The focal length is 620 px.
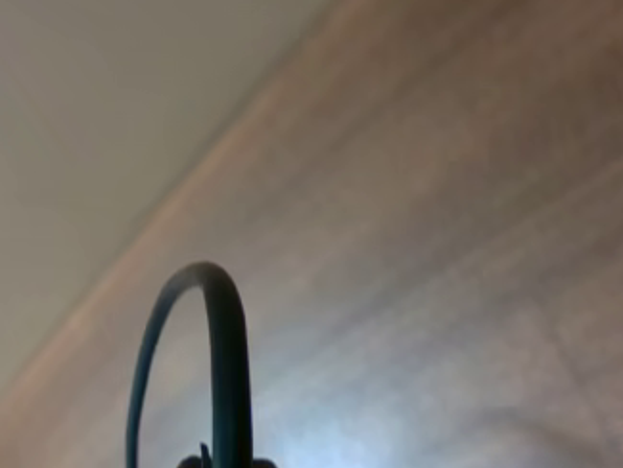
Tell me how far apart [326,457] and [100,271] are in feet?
1.185

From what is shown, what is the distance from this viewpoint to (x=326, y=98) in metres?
0.513

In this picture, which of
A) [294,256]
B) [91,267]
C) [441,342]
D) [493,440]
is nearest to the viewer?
[493,440]

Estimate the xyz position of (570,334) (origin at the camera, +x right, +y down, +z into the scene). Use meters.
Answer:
(0.145, 0.058, 0.373)

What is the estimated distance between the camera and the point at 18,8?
405mm

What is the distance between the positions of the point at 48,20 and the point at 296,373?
322 mm

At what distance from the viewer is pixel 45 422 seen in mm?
747

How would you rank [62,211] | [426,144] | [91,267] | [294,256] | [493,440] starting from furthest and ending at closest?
[91,267], [62,211], [294,256], [426,144], [493,440]

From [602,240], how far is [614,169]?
0.040 m

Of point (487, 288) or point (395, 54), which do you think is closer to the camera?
point (487, 288)

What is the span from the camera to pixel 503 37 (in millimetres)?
423

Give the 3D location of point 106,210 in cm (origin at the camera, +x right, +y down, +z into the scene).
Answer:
(-20.8, -2.4, 61.1)

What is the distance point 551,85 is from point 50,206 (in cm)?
43.5

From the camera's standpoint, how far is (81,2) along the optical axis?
42.4cm

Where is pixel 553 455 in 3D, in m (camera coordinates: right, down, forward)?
(0.136, 0.127, 0.369)

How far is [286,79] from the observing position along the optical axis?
1.785 ft

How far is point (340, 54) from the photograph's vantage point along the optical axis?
508mm

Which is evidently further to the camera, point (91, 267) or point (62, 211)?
point (91, 267)

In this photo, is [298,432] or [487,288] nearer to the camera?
[487,288]

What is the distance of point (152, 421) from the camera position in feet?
1.993

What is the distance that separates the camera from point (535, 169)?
0.398 m

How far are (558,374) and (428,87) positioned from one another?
0.209m

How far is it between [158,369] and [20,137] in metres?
0.262
